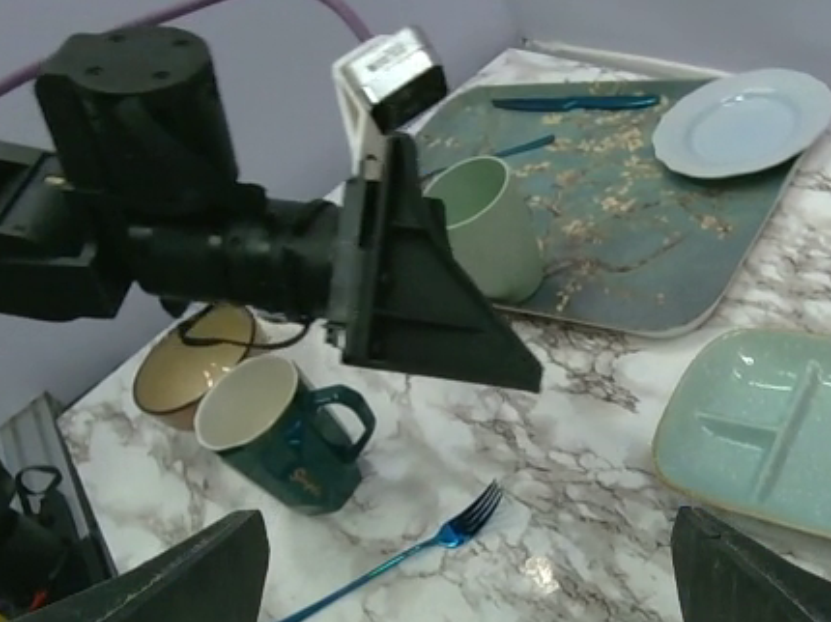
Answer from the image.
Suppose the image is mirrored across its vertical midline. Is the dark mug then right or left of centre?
Right
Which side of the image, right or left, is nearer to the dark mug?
Left
